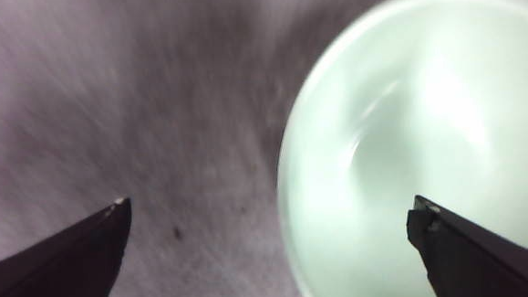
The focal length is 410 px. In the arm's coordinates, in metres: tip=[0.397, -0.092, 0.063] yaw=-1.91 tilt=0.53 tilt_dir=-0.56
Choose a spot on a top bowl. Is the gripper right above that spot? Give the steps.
Top bowl: at (430, 100)
Where the gripper would land: (257, 206)
Gap right in the image ≈ 0.079 m
Gap up in the image ≈ 0.048 m
Image right, in the arm's axes = (cos(yaw), sin(yaw)) = (cos(-1.91), sin(-1.91)) = (-0.333, -0.943)
Image up, in the arm's axes = (-sin(yaw), cos(yaw)) = (0.943, -0.333)
Move = gap right × image right + gap up × image up = 0.079 × (-0.333, -0.943) + 0.048 × (0.943, -0.333) = (0.019, -0.090) m
Goal = tip + move = (0.397, -0.092) + (0.019, -0.090) = (0.416, -0.182) m
Distance to move = √(0.019² + (-0.090)²) = 0.092 m
Lined up (within 0.02 m)? 0.092 ≥ 0.02, so no
